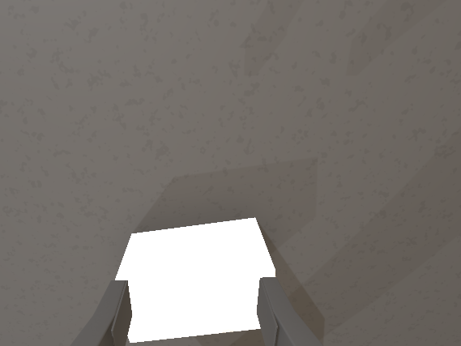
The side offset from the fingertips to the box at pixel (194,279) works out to 1 mm right.
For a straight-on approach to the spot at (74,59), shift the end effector 84 mm left and 104 mm up.
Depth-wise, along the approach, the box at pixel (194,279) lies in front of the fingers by 54 mm.
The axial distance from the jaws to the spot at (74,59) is 129 mm.
